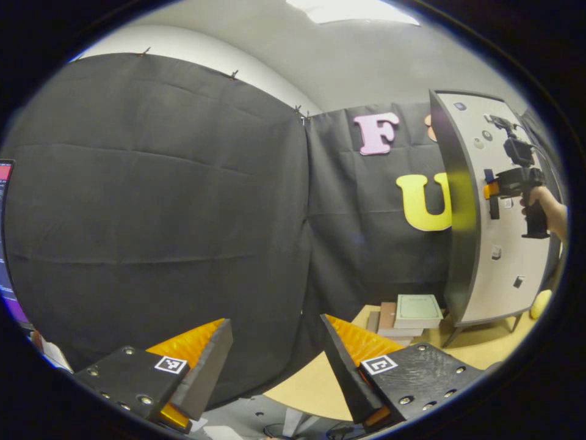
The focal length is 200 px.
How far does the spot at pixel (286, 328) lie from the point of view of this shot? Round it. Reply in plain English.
Looks like 92 cm.
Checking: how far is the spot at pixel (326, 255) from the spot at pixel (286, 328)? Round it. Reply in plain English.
They're about 52 cm apart.
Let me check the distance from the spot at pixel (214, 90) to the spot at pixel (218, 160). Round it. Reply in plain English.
That's roughly 43 cm.
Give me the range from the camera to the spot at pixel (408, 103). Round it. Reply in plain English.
Roughly 88 cm.
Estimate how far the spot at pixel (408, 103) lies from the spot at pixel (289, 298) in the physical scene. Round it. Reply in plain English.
154 cm or so.
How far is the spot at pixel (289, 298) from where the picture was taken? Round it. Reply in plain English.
96 cm.
